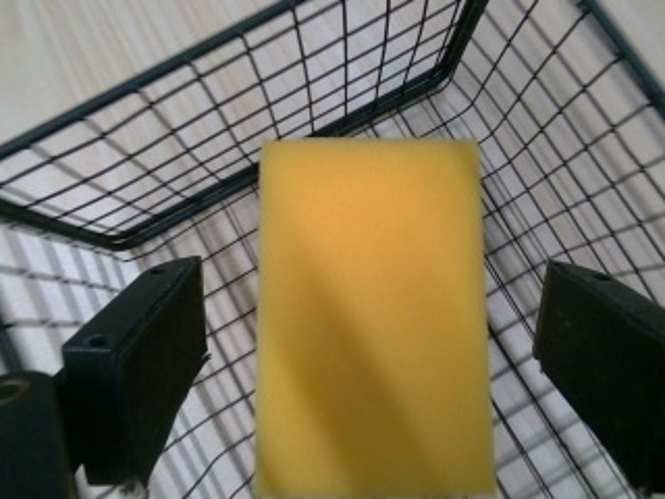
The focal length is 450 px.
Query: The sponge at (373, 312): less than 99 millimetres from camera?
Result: No.
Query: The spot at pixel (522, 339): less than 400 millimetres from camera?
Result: Yes.
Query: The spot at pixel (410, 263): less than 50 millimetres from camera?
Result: No.
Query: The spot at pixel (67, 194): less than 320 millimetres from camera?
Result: Yes.
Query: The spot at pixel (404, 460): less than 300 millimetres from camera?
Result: Yes.
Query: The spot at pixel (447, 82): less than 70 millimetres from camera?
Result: No.
